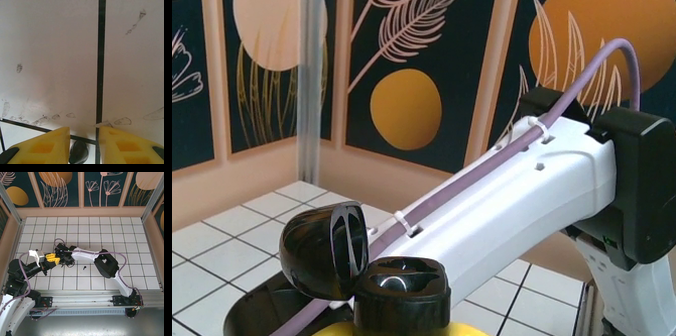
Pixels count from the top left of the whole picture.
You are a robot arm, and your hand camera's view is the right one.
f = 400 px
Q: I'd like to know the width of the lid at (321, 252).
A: The lid at (321, 252) has a width of 1.9 cm.
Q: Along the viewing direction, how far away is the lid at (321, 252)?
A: The lid at (321, 252) sits 8.0 cm from the camera.
